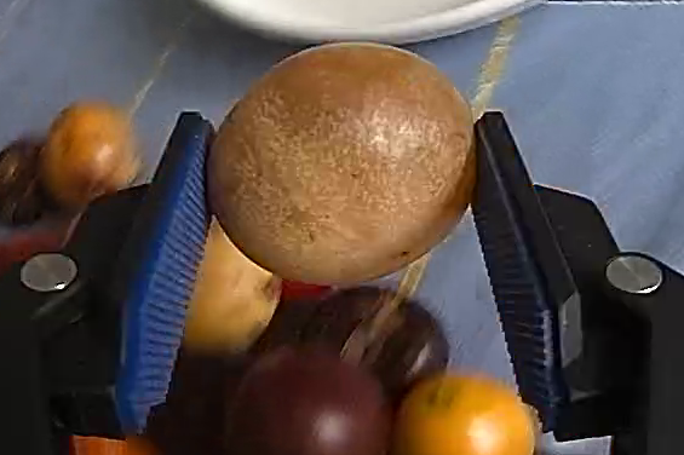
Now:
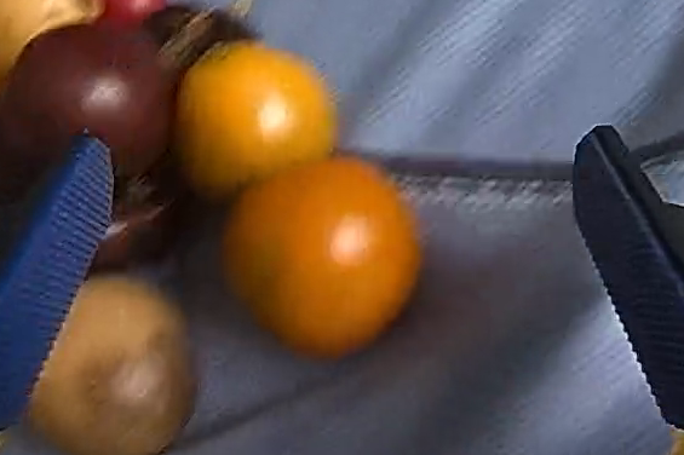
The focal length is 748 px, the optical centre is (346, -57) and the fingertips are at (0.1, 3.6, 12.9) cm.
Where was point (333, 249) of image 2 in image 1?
out of view
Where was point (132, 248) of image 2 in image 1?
out of view
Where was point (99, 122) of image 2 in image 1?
out of view
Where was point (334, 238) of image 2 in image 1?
out of view
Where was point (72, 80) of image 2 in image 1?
[299, 418]
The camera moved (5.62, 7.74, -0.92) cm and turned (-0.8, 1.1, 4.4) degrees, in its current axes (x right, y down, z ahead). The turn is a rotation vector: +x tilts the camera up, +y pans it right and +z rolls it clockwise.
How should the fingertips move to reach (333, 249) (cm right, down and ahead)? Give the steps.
Same point in image 1: out of view, so can't triangulate
Depth: about 12.2 cm
Right of the camera: about -0.2 cm
Down from the camera: about 5.3 cm
From the fingertips = (right, down, depth) - fingertips = (-0.2, 5.3, 12.2) - (0.1, 3.6, 12.9) = (-0.3, 1.7, -0.7) cm
Between the fingers? maybe
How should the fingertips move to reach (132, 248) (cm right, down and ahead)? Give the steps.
Same point in image 1: out of view, so can't triangulate
Depth: about 15.6 cm
Right of the camera: about -4.9 cm
Down from the camera: about 7.0 cm
From the fingertips = (right, down, depth) - fingertips = (-4.9, 7.0, 15.6) - (0.1, 3.6, 12.9) = (-5.0, 3.4, 2.7) cm
Between the fingers? no
